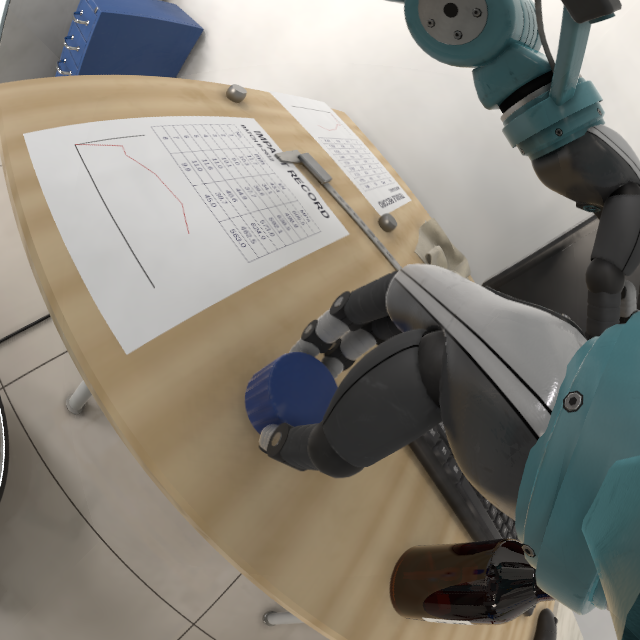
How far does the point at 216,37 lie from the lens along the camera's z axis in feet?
2.567

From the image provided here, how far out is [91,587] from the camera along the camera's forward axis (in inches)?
18.33

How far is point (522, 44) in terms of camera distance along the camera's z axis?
10.5 cm

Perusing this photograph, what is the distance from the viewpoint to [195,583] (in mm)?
640

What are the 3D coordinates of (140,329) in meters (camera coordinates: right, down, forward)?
(-0.107, 0.006, 0.176)

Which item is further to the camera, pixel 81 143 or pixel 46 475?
pixel 46 475

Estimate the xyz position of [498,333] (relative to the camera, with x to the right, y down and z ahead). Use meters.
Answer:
(0.040, 0.003, 0.066)

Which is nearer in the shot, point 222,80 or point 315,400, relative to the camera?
point 315,400

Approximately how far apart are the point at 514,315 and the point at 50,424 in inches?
37.10

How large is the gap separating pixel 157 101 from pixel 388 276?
1.073 ft

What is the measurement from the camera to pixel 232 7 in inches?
27.69

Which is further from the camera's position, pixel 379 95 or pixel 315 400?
pixel 379 95

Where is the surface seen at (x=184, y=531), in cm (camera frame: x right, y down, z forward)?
(-36.7, 57.2, 70.6)

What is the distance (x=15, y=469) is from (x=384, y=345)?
0.922m

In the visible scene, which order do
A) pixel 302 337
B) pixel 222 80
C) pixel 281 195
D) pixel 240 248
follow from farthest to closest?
1. pixel 222 80
2. pixel 281 195
3. pixel 240 248
4. pixel 302 337

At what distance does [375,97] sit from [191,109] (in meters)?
0.554

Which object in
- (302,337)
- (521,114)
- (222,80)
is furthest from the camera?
(222,80)

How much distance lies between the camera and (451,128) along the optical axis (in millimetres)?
615

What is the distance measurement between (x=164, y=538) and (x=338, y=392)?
0.892 metres

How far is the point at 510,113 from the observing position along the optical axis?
0.412ft

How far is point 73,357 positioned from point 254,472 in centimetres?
12.9

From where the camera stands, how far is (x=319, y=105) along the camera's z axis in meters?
0.583

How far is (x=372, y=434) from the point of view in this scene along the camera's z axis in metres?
0.088
